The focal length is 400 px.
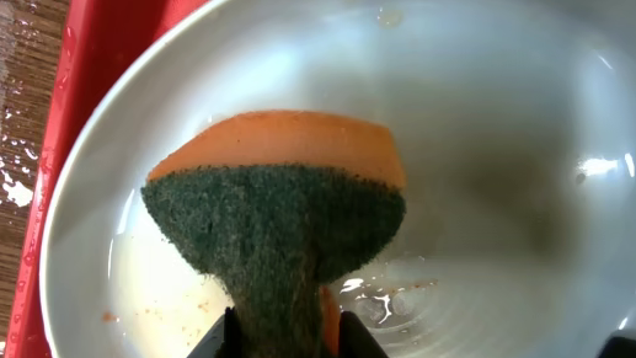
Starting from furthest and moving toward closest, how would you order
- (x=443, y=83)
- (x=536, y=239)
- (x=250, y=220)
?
(x=536, y=239), (x=443, y=83), (x=250, y=220)

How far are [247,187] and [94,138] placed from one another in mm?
39

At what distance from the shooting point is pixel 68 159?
3.41 inches

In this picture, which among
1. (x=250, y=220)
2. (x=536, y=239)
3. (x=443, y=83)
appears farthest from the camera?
(x=536, y=239)

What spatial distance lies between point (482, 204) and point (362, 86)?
0.166ft

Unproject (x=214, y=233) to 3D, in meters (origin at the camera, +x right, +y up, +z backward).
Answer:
(-0.021, -0.011, -0.081)

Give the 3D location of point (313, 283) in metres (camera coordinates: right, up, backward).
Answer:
(-0.001, -0.021, -0.081)

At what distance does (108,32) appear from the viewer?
84 mm

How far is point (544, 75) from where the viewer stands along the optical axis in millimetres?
105

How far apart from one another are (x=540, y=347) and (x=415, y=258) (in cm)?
6.1

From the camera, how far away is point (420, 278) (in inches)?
4.91

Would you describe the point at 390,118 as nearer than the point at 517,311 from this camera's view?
Yes

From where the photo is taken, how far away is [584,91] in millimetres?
108

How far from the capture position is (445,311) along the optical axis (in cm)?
13.0

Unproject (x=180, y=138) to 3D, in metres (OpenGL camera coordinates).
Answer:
(-0.034, 0.010, -0.098)

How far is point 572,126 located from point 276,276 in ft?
0.30

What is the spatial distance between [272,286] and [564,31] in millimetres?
90

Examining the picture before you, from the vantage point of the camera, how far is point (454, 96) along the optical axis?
4.12 inches

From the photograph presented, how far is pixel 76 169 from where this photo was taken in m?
0.09

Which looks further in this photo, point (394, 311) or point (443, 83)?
point (394, 311)

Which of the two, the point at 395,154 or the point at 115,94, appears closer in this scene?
the point at 115,94

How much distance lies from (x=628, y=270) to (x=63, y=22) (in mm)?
176

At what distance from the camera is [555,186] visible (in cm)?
11.9
